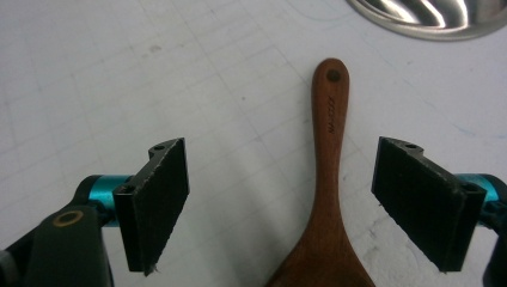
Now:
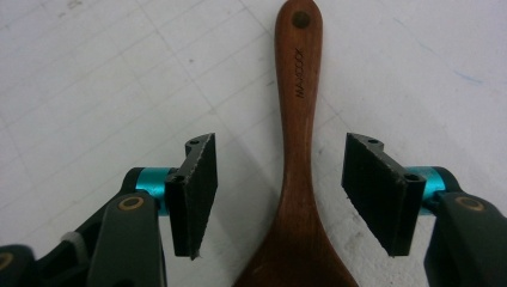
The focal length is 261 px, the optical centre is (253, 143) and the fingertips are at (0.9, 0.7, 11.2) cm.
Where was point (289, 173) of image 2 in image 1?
[320, 190]
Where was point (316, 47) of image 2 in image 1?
[344, 97]
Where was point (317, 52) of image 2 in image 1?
[345, 100]
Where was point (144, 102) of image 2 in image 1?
[203, 126]
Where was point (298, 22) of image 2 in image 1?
[331, 77]
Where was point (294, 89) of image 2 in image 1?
[327, 126]
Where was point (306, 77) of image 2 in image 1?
[337, 118]
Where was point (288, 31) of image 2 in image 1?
[323, 83]
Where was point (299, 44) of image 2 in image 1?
[331, 93]
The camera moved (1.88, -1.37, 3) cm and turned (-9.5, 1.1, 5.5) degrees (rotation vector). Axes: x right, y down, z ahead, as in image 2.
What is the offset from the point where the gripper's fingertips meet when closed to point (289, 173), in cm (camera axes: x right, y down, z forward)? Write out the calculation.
Same point in image 1: (320, 190)
Lens distortion: small
With the camera's turn undone = (320, 190) rotated by (9.5, -1.1, -5.5) degrees = (316, 140)
Shift in y = 140 - 173 = -33 px
Pixels from centre = 140 - 143 = -3 px
Depth = (focal length * move down - pixels from centre * move ahead) / shift = (261 * (-1.37) - (-3) * 3) / (-33) = (-357.57 - (-9)) / (-33) = -348.57 / (-33) = 10.6 cm
Right of the camera = (x - centre x) * depth / focal length = (289 - 253) * 10.6 / 261 = 1.5 cm
Down from the camera = (y - centre y) * depth / focal length = (173 - 143) * 10.6 / 261 = 1.2 cm
From the fingertips = (right, down, depth) - fingertips = (1.5, 1.2, 10.6) - (0.9, 0.7, 11.2) = (0.6, 0.5, -0.6) cm
Between the fingers? yes
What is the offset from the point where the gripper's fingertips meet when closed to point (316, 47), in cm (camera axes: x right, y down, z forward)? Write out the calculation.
Same point in image 1: (344, 97)
Lens distortion: small
With the camera's turn undone = (344, 97) rotated by (9.5, -1.1, -5.5) degrees = (335, 42)
Shift in x = 335 - 316 = 19 px
Pixels from centre = 335 - 253 = 82 px
Depth = (focal length * move right - pixels from centre * move ahead) / shift = (261 * 1.88 - 82 * 3) / 19 = (490.68 - 246) / 19 = 244.68 / 19 = 12.9 cm
Right of the camera = (x - centre x) * depth / focal length = (316 - 253) * 12.9 / 261 = 3.1 cm
Down from the camera = (y - centre y) * depth / focal length = (47 - 143) * 12.9 / 261 = -4.7 cm
From the fingertips = (right, down, depth) - fingertips = (3.1, -4.7, 12.9) - (0.9, 0.7, 11.2) = (2.2, -5.4, 1.7) cm
Between the fingers? no
